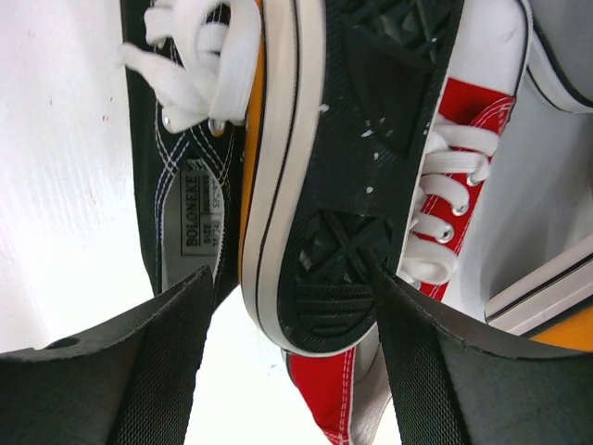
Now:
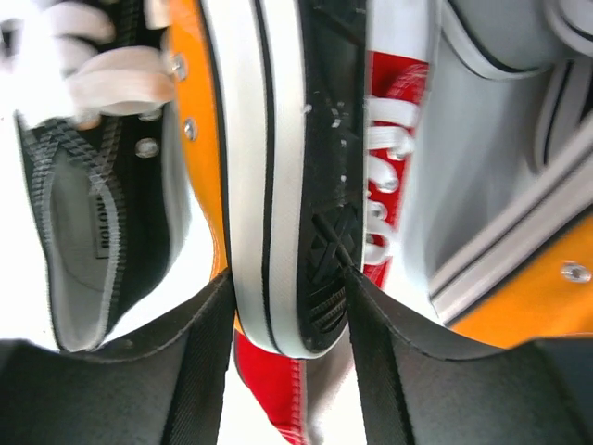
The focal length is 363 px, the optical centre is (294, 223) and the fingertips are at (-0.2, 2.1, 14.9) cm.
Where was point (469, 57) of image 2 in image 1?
[550, 90]
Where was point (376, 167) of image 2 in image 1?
[450, 189]
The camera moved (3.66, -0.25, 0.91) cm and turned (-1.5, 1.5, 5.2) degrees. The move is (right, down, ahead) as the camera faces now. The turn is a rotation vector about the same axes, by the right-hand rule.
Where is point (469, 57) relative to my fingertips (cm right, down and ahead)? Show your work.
In image 1: (550, 90)
Lens distortion: small
Without the rotation = (550, 90) rotated by (1.5, -1.5, -5.2) degrees = (525, 59)
Disparity in x = 525 - 469 = 56 px
Pixels from centre = 525 - 294 = 231 px
Depth = (focal length * move right - pixels from centre * move ahead) / disparity = (363 * 3.66 - 231 * 0.91) / 56 = (1328.58 - 210.21) / 56 = 1118.37 / 56 = 20.0 cm
Right of the camera ≈ 9.8 cm
Down from the camera ≈ -9.3 cm
Offset = (right, down, depth) - fingertips = (9.8, -9.3, 20.0) - (-0.2, 2.1, 14.9) = (10.0, -11.4, 5.1) cm
Would the fingertips close on that exact spot? no
